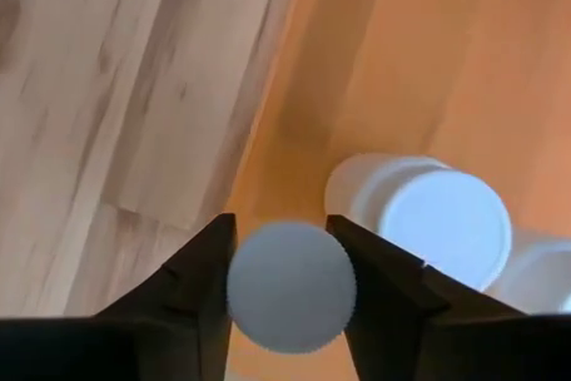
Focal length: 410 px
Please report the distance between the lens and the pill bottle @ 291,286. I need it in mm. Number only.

78

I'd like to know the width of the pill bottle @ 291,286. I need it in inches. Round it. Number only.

1

